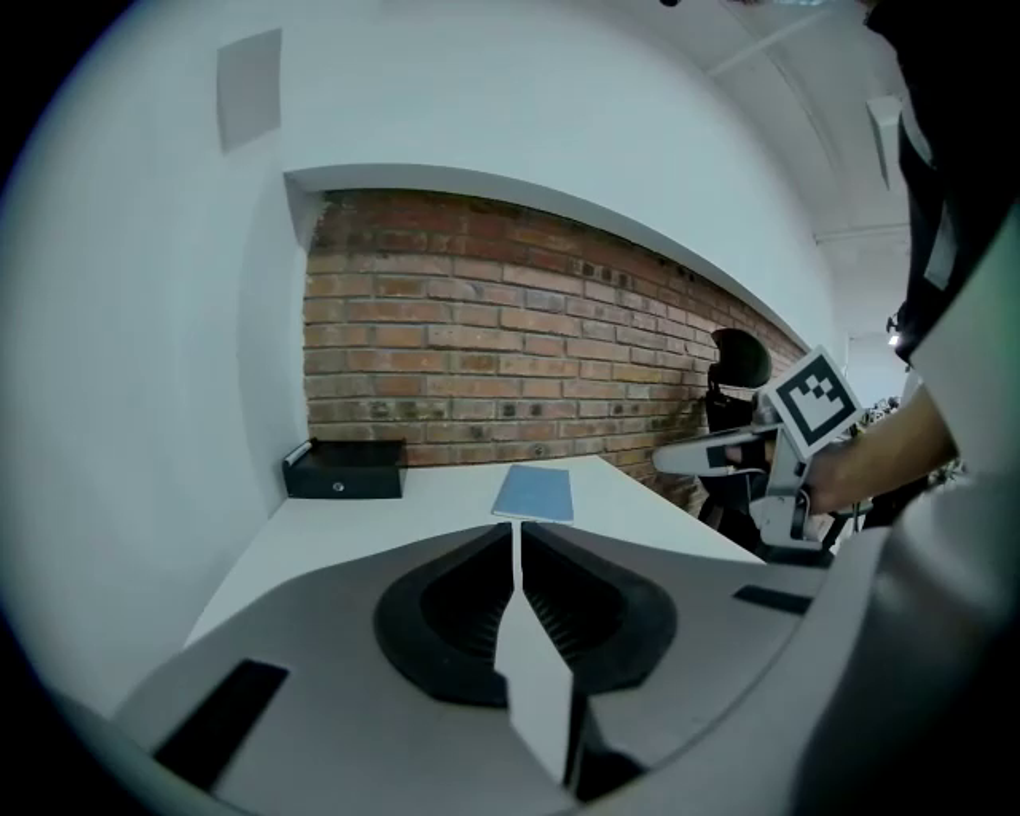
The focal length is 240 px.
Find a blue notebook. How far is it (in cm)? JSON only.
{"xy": [533, 491], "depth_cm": 51.2}
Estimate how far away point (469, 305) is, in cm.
55.7
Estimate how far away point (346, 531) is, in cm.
32.5
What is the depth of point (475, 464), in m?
0.63
